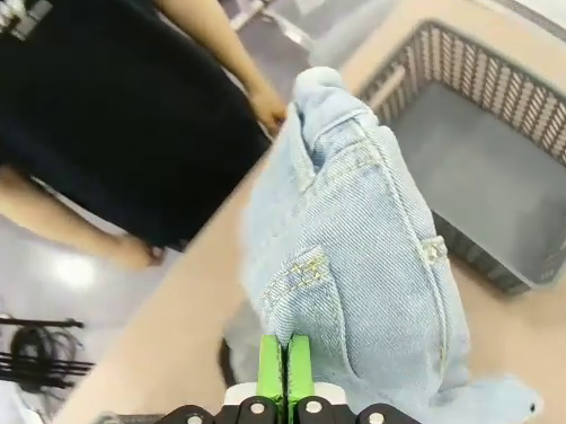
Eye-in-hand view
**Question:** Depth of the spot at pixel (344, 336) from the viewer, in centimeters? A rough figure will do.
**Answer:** approximately 13 cm

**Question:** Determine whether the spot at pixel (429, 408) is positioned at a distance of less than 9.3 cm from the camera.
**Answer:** no

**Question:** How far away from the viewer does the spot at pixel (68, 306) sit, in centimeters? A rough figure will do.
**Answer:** approximately 174 cm

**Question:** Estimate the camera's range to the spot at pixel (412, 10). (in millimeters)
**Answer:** approximately 632 mm

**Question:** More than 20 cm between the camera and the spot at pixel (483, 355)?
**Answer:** yes

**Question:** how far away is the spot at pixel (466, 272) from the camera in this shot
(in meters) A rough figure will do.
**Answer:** approximately 0.49 m

